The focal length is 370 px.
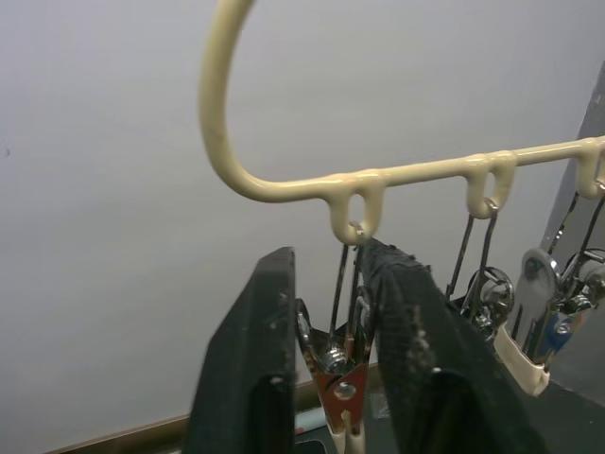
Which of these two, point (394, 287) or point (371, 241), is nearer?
point (394, 287)

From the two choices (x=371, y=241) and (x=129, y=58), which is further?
(x=129, y=58)

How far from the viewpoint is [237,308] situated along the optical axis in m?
0.074

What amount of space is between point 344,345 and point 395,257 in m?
0.040

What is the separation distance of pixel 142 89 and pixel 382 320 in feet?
1.893

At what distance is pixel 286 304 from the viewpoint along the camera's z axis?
72mm

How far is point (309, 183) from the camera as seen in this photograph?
4.24 inches

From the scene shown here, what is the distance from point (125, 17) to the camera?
0.509 meters

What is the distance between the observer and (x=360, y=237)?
10.9 cm

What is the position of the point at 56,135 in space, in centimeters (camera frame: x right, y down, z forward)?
(-35.7, -12.8, 54.3)

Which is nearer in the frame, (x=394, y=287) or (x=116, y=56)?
(x=394, y=287)

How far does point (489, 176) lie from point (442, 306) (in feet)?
0.237

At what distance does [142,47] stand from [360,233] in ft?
1.794

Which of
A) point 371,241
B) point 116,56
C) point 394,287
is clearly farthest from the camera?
point 116,56

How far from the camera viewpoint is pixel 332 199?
4.10 inches

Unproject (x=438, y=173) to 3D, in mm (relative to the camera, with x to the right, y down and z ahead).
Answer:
(47, -17, 127)

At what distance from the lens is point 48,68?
20.03 inches

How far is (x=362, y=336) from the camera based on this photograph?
0.334 ft

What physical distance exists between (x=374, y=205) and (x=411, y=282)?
0.038 m

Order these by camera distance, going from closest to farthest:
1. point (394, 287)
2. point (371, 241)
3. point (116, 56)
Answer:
point (394, 287) → point (371, 241) → point (116, 56)

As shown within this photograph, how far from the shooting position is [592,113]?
31.76 inches

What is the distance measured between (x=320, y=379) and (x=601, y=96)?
0.986m

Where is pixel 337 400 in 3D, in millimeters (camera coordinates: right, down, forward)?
(11, 54, 112)
